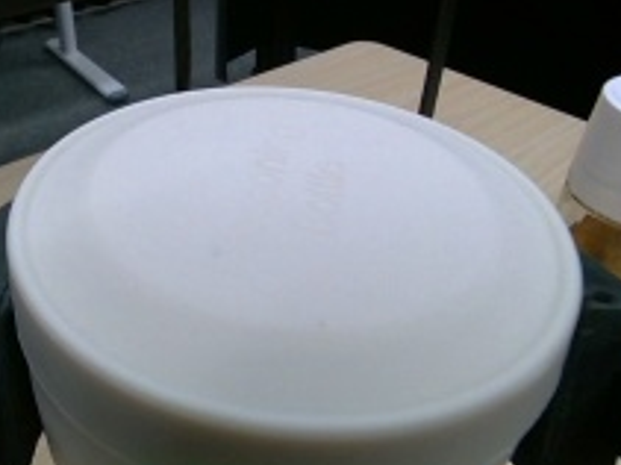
**Give me the range from the camera to pixel x=186, y=186. Reply in plain English.**
The camera is separated from pixel x=186, y=186 by 3.0 in.

**Kindly provide the distance between pixel x=86, y=322 and pixel x=357, y=189. Reply in plain English.**
From pixel x=86, y=322 to pixel x=357, y=189 it is 1.4 in.

**Is the gap between the camera and the round white lid at pixel x=298, y=278 smaller than 5.8 in? Return a boolean. (Use "unknown" if it's out of view.)**
True

